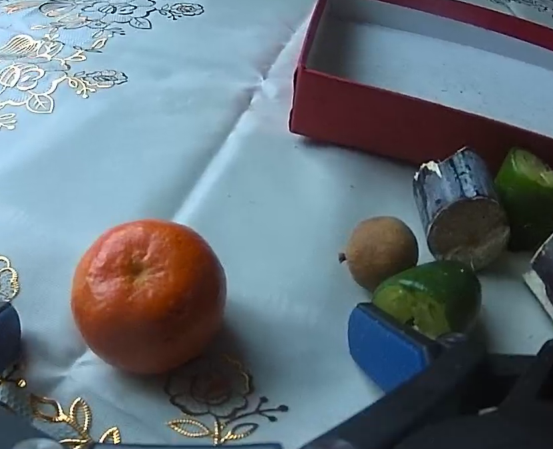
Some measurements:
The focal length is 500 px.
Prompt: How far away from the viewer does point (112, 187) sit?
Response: 19.6 centimetres

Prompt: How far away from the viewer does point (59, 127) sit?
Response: 22.2 centimetres

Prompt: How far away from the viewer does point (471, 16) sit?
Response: 34.3 centimetres

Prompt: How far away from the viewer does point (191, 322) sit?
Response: 13.1 centimetres

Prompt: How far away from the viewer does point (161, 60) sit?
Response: 28.3 centimetres

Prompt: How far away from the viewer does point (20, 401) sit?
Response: 12.2 centimetres

